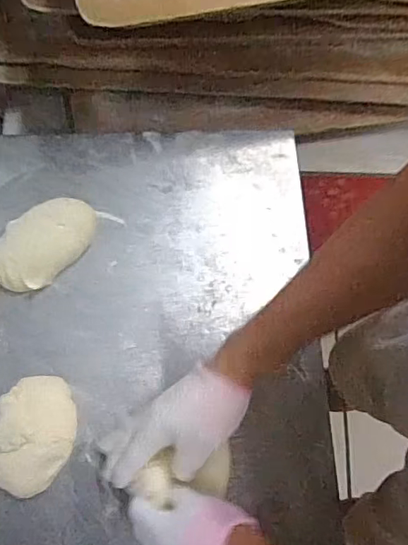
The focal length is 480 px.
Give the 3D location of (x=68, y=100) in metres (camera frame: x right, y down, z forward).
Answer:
(-0.209, -0.244, 0.739)

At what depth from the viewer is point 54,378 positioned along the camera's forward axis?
517 millimetres

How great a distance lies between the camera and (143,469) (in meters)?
0.453

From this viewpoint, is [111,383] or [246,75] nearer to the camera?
[111,383]

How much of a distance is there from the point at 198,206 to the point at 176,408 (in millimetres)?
289

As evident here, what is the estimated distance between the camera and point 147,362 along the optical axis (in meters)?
0.555

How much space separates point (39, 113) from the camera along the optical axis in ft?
2.425

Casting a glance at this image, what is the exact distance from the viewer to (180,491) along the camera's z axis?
1.443ft

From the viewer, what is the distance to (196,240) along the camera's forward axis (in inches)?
24.43

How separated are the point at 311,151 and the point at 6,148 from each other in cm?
56.0

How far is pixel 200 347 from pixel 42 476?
231 millimetres

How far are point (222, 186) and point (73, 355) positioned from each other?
289 millimetres

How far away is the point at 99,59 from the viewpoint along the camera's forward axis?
726 mm

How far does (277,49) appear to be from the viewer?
78.1 cm

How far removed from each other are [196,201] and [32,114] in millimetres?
302

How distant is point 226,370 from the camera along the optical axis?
44.8 centimetres

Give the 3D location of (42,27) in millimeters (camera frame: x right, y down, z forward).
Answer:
(-230, -324, 698)

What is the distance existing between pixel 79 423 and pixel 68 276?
0.578 ft

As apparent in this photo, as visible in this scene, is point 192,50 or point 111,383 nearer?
point 111,383

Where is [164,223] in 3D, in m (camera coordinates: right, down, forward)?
(-0.056, -0.054, 0.623)
